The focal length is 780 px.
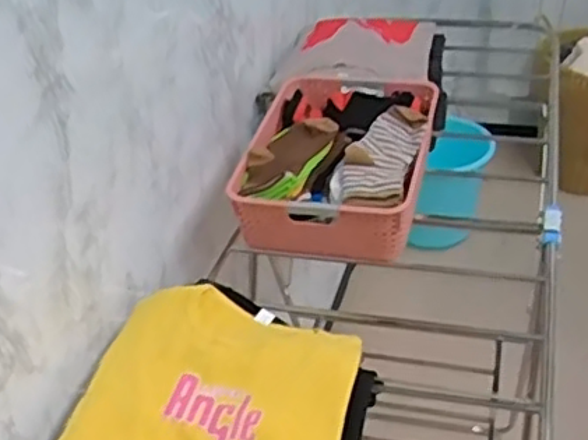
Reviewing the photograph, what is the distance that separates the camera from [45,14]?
80.2 centimetres

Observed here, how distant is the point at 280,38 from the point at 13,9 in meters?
0.81

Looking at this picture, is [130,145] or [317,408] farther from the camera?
[130,145]

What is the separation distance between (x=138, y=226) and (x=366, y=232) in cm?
30.2

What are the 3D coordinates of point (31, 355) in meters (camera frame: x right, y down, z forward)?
(-0.279, 0.144, 0.830)

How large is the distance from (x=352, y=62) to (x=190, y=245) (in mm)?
517

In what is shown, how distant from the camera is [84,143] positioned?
2.895 feet

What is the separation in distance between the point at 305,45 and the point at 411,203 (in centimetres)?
64.9

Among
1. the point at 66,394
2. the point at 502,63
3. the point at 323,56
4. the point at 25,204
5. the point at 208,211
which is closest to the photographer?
the point at 25,204

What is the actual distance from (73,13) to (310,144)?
0.42 m

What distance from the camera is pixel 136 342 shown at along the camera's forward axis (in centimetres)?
89.0

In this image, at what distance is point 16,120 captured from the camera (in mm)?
766

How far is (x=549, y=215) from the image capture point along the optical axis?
3.569 feet

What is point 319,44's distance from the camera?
5.120 feet

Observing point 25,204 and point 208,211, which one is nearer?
point 25,204

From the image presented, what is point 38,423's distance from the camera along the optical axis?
0.86m

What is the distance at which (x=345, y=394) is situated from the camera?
81.7cm

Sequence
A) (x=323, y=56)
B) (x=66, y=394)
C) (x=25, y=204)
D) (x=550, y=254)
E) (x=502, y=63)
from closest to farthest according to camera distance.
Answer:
(x=25, y=204), (x=66, y=394), (x=550, y=254), (x=323, y=56), (x=502, y=63)

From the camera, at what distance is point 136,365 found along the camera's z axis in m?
0.86

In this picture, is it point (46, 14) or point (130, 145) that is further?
point (130, 145)

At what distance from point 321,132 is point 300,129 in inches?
1.36

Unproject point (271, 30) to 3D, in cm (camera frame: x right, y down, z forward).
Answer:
(-4.1, -35.0, 146.1)

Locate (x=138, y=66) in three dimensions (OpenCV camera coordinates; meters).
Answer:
(-0.196, -0.194, 1.002)
